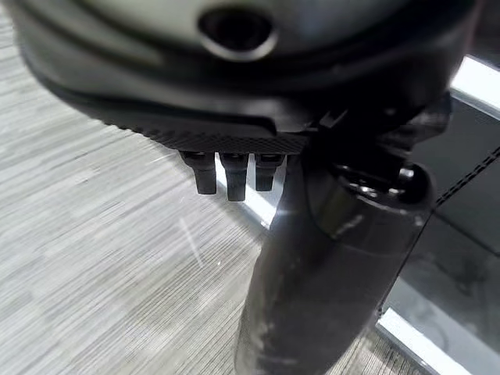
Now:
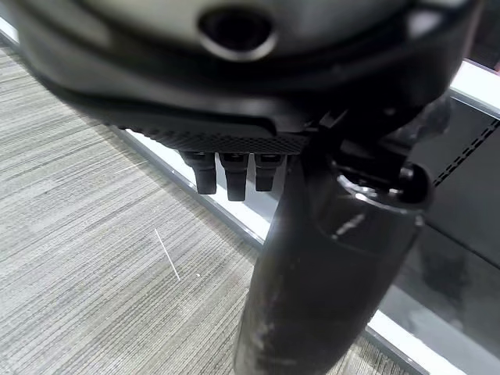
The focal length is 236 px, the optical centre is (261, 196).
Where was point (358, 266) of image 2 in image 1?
on the gripper
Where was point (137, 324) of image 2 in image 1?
[164, 305]
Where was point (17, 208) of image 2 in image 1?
[60, 195]
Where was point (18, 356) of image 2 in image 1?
[61, 327]
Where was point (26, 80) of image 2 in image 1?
hidden
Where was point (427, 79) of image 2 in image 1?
on the gripper
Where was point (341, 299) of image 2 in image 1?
on the gripper
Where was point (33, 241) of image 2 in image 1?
[75, 226]
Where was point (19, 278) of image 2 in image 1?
[62, 258]
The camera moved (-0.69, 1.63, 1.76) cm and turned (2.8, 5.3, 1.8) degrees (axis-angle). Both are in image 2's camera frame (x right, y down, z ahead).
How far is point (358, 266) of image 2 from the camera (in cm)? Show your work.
Match in image 1: it moves with the camera, so can't triangulate
Depth by eye ≈ 5.3 cm
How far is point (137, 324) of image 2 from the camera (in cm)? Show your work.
Match in image 1: (164, 305)
Lens distortion: small
With the camera's turn undone = (164, 305) rotated by (-2.8, -5.3, -1.8) degrees = (138, 328)
Shift in y = 328 - 324 = 4 px, too small to triangulate
Depth by eye ≈ 47.8 cm
